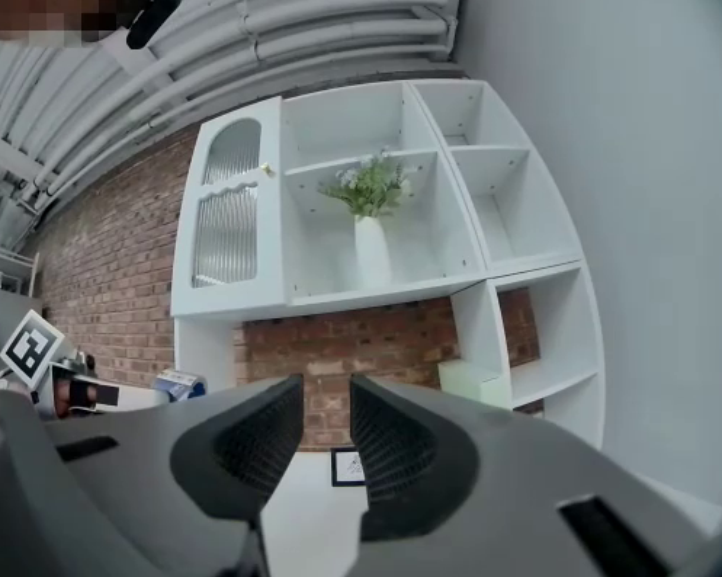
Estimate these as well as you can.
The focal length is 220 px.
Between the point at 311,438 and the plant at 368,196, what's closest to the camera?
The plant at 368,196
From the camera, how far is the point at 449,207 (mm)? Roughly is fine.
518 millimeters
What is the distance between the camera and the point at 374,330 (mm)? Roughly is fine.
740 millimeters
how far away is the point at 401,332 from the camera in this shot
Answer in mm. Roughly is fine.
739 millimeters
